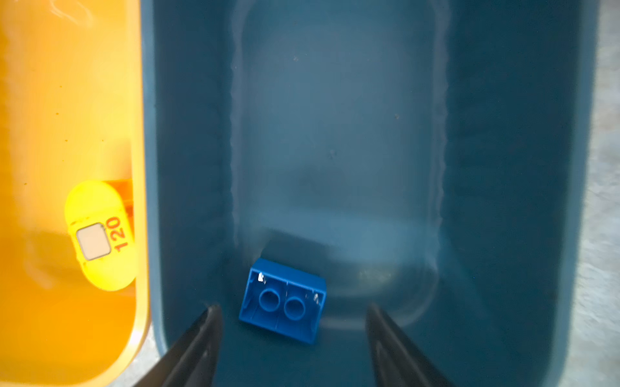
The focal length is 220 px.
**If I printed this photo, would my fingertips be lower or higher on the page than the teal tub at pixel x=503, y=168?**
lower

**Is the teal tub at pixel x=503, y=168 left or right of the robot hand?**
right

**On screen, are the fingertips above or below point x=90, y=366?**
above

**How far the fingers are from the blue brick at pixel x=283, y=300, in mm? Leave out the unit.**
44

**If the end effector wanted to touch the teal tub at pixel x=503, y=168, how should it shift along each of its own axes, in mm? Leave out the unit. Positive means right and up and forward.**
(101, 51, 35)

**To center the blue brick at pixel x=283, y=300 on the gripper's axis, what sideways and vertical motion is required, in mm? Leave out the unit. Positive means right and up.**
(-5, -30)

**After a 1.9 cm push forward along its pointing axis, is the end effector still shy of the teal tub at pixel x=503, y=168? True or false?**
true

